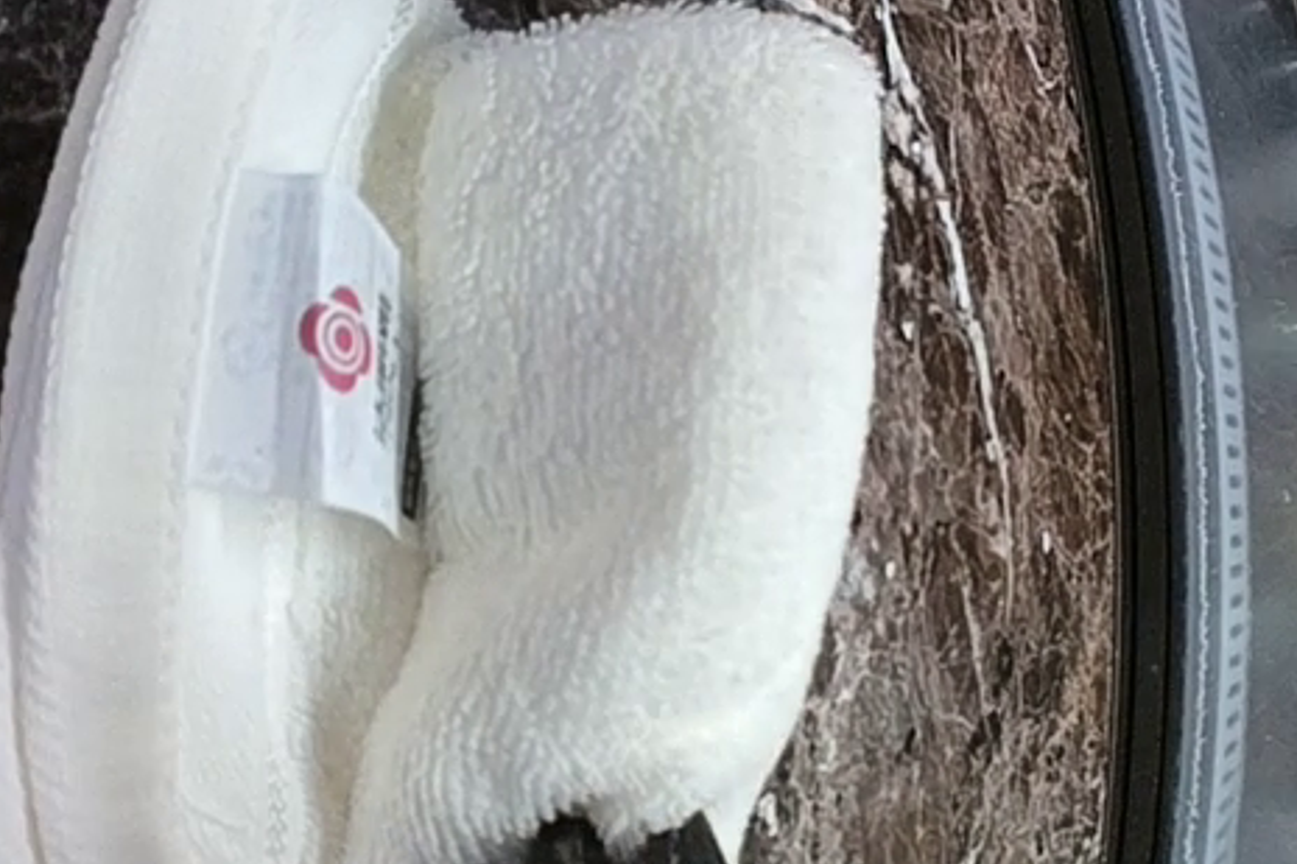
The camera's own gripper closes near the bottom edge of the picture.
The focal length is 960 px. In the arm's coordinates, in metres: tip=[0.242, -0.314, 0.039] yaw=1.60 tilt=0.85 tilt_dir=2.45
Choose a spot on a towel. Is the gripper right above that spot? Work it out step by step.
Towel: at (647, 225)
Going straight down, the gripper lands at: (487, 786)
Gap right in the picture ~ -0.003 m
Gap up in the picture ~ 0.065 m
Picture right, in the arm's axes = (cos(yaw), sin(yaw)) = (cos(1.60), sin(1.60)) = (-0.029, 1.000)
Picture up, in the arm's axes = (-sin(yaw), cos(yaw)) = (-1.000, -0.029)
Move = gap right * picture right + gap up * picture up = -0.003 * (-0.029, 1.000) + 0.065 * (-1.000, -0.029) = (-0.065, -0.005) m
New position = tip + move = (0.242, -0.314) + (-0.065, -0.005) = (0.177, -0.319) m
Distance to move = sqrt((-0.065)**2 + (-0.005)**2) = 0.065 m
Lined up (within 0.02 m)? 0.065 >= 0.02, so no
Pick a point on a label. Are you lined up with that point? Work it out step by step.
Label: at (306, 398)
Going straight down, the gripper lands at: (487, 786)
Gap right in the picture ~ -0.034 m
Gap up in the picture ~ 0.047 m
Picture right, in the arm's axes = (cos(yaw), sin(yaw)) = (cos(1.60), sin(1.60)) = (-0.029, 1.000)
Picture up, in the arm's axes = (-sin(yaw), cos(yaw)) = (-1.000, -0.029)
Move = gap right * picture right + gap up * picture up = -0.034 * (-0.029, 1.000) + 0.047 * (-1.000, -0.029) = (-0.046, -0.035) m
New position = tip + move = (0.242, -0.314) + (-0.046, -0.035) = (0.196, -0.349) m
Distance to move = sqrt((-0.046)**2 + (-0.035)**2) = 0.058 m
Lined up (within 0.02 m)? 0.058 >= 0.02, so no
